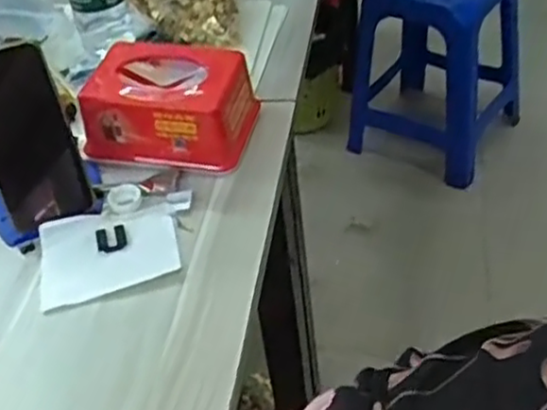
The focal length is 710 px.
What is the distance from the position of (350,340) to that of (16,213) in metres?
1.044

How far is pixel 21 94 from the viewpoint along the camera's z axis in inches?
24.00

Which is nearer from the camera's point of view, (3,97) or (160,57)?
(3,97)

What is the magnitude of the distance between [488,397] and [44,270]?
0.418 m

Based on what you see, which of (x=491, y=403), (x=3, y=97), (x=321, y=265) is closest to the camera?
(x=491, y=403)

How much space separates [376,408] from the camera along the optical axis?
1.176 feet

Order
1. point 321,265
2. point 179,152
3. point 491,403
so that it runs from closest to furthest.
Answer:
point 491,403, point 179,152, point 321,265

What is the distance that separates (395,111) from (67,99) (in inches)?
38.46

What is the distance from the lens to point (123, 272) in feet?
1.981

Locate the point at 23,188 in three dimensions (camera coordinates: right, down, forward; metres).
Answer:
(-0.224, -0.015, 0.633)

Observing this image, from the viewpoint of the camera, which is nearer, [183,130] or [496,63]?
[183,130]

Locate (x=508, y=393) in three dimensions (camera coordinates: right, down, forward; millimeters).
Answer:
(102, 81, 304)

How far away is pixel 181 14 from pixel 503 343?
26.55 inches

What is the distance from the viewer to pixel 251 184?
0.674m

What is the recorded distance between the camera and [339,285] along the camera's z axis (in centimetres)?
145.6

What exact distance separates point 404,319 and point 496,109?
1.582 feet

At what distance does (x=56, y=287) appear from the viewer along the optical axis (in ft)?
1.958

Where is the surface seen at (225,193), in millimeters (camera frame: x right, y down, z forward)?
(-44, -11, 647)

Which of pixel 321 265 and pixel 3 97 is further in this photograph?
pixel 321 265

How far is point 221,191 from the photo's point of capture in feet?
2.124

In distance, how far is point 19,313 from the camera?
581 millimetres

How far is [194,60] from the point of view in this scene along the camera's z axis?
2.252 ft

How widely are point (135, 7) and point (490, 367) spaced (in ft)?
2.359
